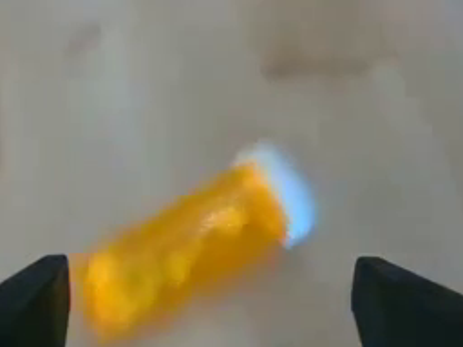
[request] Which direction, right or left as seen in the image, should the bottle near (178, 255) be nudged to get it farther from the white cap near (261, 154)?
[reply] left
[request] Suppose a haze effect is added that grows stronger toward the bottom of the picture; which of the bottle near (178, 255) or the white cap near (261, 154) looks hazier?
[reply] the bottle
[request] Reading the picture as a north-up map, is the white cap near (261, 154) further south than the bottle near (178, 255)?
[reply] no
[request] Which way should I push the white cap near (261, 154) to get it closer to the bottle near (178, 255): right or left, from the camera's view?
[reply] left
